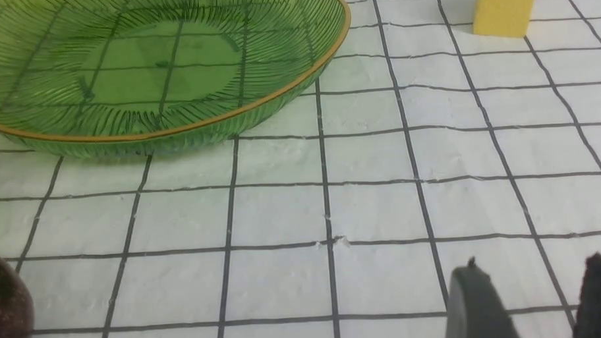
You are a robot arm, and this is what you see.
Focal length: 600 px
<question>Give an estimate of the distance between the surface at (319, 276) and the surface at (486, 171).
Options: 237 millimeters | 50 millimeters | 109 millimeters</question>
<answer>109 millimeters</answer>
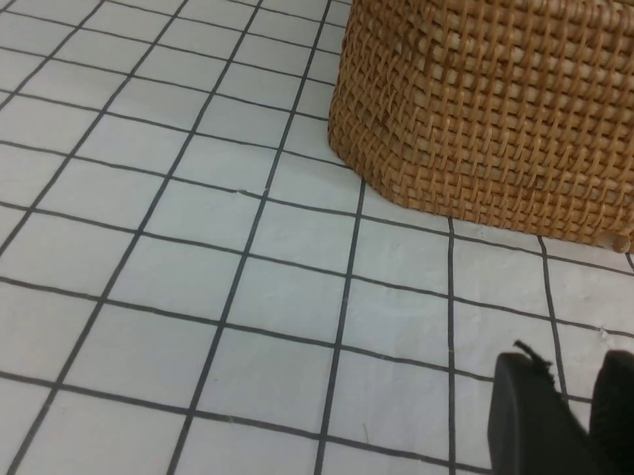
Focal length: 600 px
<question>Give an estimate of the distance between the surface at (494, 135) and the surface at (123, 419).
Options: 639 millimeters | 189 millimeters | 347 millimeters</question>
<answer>189 millimeters</answer>
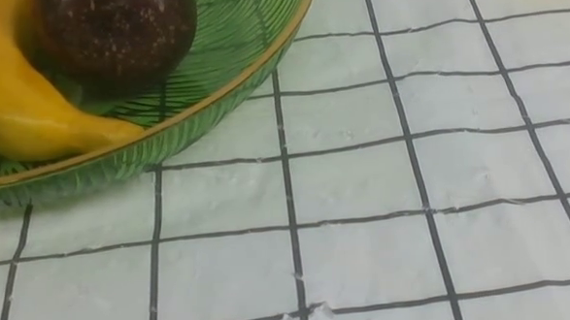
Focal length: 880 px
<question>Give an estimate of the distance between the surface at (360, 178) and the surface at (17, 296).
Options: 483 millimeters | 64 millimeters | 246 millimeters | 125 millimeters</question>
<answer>125 millimeters</answer>
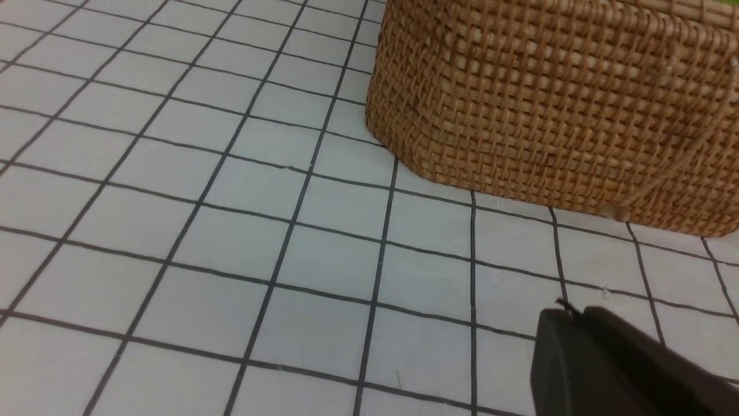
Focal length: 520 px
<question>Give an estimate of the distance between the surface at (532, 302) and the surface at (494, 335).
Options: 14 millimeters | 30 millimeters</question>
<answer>30 millimeters</answer>
